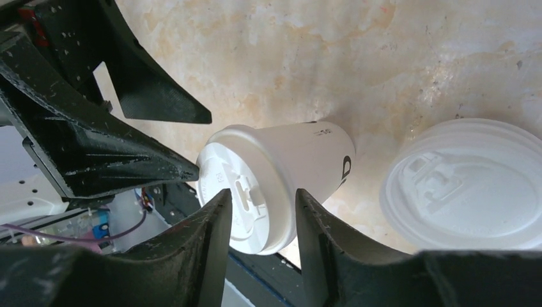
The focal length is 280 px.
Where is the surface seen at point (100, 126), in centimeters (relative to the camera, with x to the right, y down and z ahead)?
(-9.5, -1.6, 15.3)

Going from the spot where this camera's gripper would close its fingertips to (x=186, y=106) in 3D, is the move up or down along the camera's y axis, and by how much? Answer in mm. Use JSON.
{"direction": "up", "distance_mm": 61}

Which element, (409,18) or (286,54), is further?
(286,54)

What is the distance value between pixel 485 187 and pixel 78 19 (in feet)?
0.89

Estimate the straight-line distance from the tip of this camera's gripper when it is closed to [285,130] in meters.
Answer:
0.07

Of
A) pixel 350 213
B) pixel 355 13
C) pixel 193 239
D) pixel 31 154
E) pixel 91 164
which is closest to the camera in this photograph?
pixel 193 239

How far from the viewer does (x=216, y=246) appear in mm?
95

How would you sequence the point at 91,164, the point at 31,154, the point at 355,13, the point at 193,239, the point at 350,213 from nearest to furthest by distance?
the point at 193,239
the point at 31,154
the point at 91,164
the point at 355,13
the point at 350,213

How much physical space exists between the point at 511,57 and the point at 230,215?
0.18m

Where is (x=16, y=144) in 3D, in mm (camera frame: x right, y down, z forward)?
(-605, -27, 648)

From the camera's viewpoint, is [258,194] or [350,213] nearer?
[258,194]

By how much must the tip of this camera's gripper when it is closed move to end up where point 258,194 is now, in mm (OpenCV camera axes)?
(-3, 1, 8)

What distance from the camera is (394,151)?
221 mm

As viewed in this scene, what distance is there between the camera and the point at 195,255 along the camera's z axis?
0.234 ft

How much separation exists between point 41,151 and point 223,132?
0.327 feet

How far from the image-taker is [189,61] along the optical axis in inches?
14.64

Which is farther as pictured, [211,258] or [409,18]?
[409,18]

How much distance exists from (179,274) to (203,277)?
2.3 cm

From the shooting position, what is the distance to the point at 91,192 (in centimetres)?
18.2

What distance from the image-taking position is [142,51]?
0.21 metres

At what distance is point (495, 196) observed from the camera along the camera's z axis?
15.9 cm

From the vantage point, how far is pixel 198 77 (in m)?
0.37

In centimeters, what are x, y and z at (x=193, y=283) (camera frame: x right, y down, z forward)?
(-1.9, 3.1, 6.7)

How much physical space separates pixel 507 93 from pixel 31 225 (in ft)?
3.25

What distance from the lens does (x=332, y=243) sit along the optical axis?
78 millimetres

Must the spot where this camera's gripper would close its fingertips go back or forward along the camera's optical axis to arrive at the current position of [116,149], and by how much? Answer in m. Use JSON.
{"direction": "forward", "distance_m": 0.021}

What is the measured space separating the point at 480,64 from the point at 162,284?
0.684 ft
